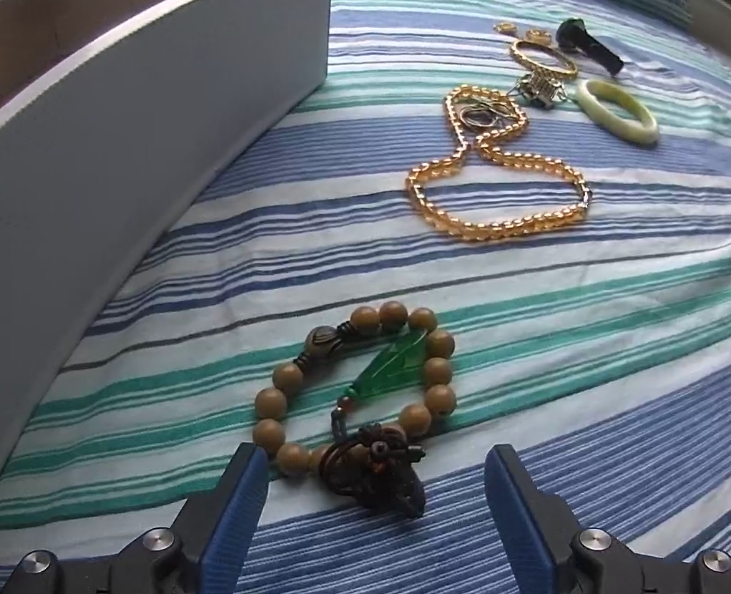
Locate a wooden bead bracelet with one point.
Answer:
(438,370)

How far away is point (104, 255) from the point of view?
15.9 centimetres

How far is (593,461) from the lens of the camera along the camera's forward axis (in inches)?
5.84

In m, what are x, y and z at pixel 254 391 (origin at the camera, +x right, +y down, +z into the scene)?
(-0.040, 0.034, 0.155)

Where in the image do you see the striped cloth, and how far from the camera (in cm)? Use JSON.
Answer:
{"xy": [626, 310], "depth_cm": 19.1}

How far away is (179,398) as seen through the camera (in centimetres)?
15.1

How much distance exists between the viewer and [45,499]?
0.398 feet

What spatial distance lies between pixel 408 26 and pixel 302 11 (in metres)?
0.183

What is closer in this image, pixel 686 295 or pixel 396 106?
pixel 686 295

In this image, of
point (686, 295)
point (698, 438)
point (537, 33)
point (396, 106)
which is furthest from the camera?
point (537, 33)

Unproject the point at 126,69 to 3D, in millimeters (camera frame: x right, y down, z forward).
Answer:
(-85, -84, 126)

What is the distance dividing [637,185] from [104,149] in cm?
30.1

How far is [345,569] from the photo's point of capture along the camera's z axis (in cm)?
12.2

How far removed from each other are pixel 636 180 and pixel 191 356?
0.288 meters

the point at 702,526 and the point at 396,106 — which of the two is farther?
the point at 396,106

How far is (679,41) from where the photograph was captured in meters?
0.544

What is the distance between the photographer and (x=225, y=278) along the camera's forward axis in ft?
0.597

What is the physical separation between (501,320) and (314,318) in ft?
0.257

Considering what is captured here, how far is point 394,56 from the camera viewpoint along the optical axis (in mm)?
309
